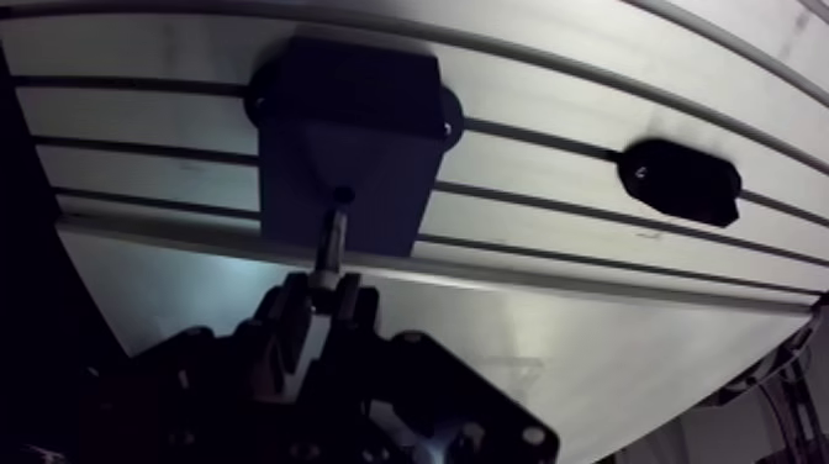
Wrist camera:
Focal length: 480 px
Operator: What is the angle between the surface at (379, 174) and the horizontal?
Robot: 2°
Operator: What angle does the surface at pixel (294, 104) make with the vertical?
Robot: 4°
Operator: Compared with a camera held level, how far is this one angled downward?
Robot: 43°
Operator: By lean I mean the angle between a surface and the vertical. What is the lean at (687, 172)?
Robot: 35°
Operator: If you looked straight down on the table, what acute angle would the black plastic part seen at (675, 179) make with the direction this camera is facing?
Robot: 90°
